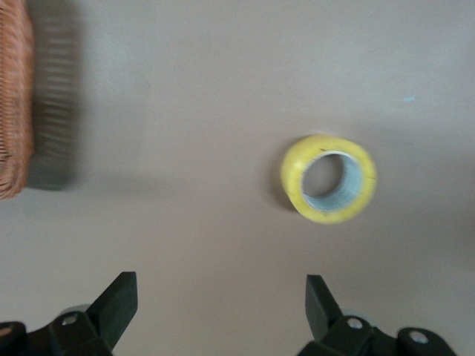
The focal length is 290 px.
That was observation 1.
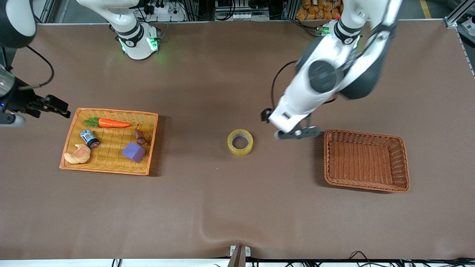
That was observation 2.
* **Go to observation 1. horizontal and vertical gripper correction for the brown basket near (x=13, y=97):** 8.7 inches to the left, 5.4 inches up
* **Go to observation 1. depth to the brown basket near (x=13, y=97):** 11.5 inches
